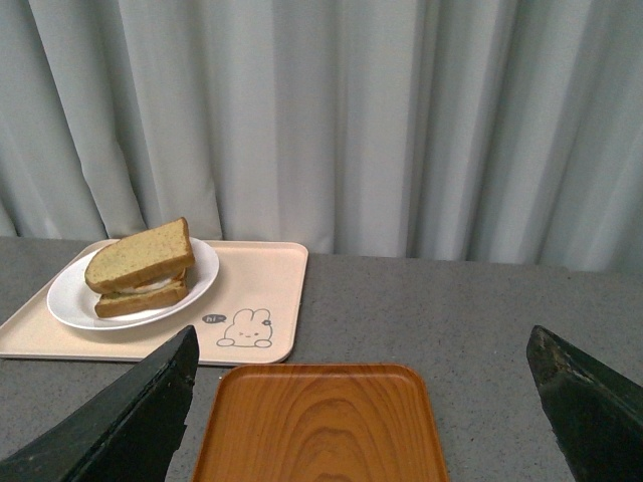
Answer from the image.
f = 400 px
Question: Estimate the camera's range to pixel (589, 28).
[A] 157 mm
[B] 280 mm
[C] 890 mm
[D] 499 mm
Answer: [D]

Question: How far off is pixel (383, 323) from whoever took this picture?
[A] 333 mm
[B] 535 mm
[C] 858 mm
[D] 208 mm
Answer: [B]

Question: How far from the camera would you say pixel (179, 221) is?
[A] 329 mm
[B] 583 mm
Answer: [B]

